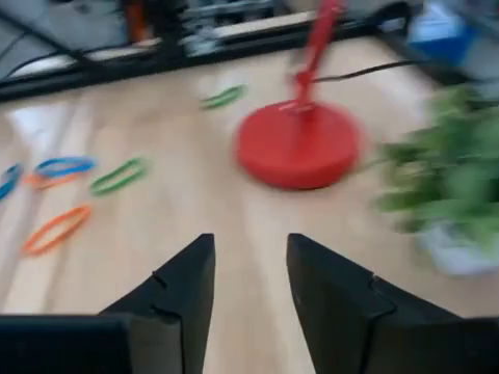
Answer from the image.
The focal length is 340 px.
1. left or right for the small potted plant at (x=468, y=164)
I'd say right.
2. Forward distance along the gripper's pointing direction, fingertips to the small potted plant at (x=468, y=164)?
8.7 centimetres or so.
